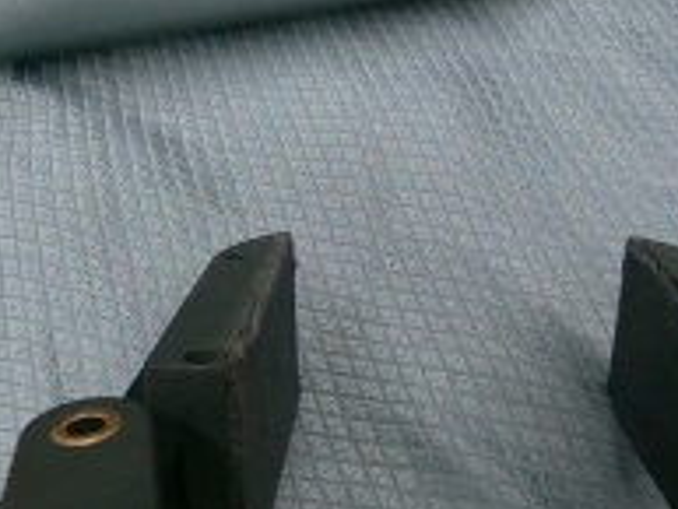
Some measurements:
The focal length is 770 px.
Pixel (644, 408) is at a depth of 3.3 inches.
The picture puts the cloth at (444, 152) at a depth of 5.1 inches.
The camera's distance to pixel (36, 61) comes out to 5.7 inches.
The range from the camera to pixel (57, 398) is 4.3 inches.
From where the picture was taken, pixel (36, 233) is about 4.9 inches away.
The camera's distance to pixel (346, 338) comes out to 4.4 inches.
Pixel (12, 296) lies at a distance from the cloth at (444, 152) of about 2.8 inches.
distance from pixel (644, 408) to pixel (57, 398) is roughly 3.1 inches
